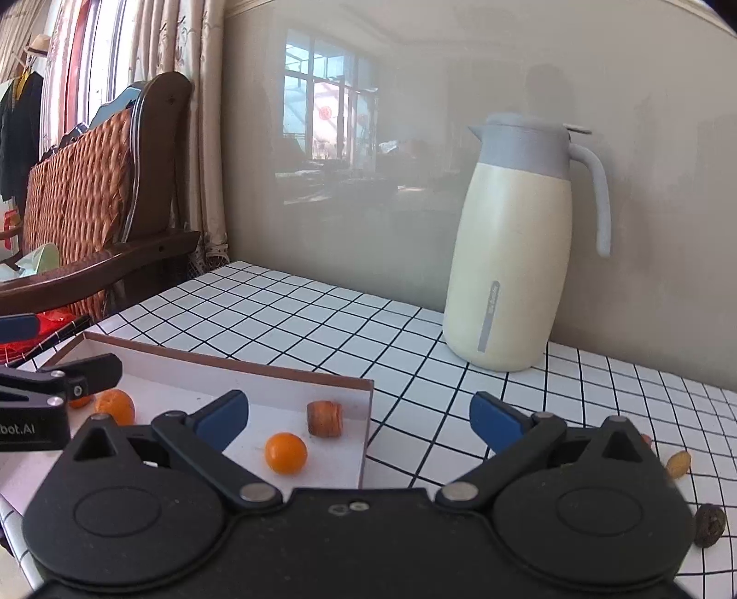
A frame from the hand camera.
distance from the surface at 622,273 to the surface at 320,302?
A: 434 millimetres
B: 833 millimetres
A

Estimate how far from the lens the surface at 260,412 is.
A: 287 millimetres
B: 138 millimetres
A

Please tell me the depth of the surface at 627,257 as seen from the camera.
A: 351 millimetres
B: 548 millimetres
C: 225 millimetres
A

Find the distance between the surface at 73,234 and the camera.
A: 628 millimetres
B: 1171 millimetres
A

